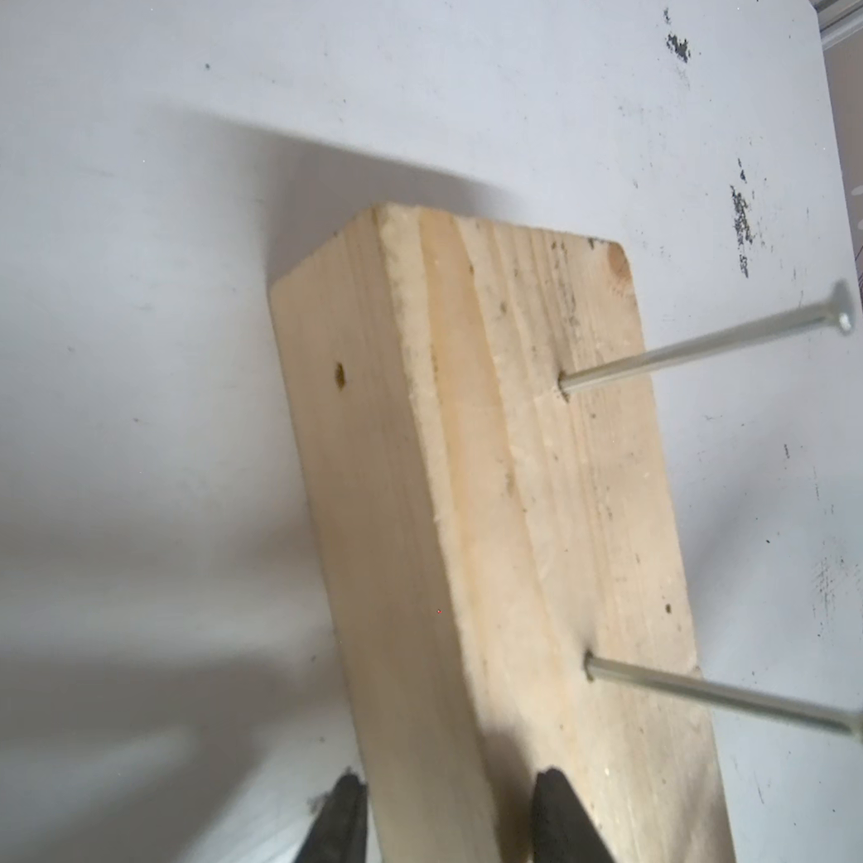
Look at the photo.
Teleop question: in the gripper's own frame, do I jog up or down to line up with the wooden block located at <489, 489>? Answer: Go up.
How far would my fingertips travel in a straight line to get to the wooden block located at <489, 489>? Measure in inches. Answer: About 2.0 in straight-line.
